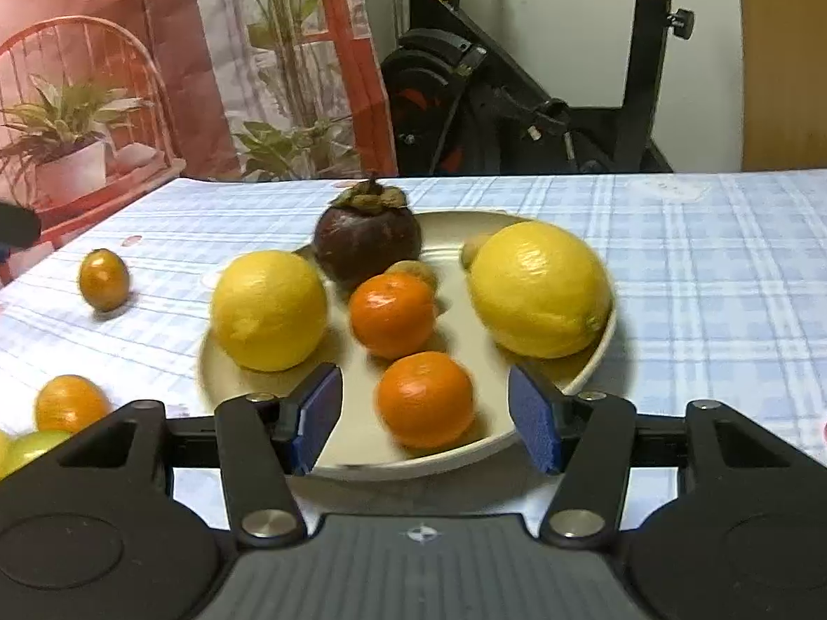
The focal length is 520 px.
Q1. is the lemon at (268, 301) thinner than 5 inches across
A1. Yes

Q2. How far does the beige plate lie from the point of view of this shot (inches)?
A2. Approximately 7.5 inches.

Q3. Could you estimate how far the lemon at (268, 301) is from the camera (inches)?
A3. Its depth is about 8.6 inches.

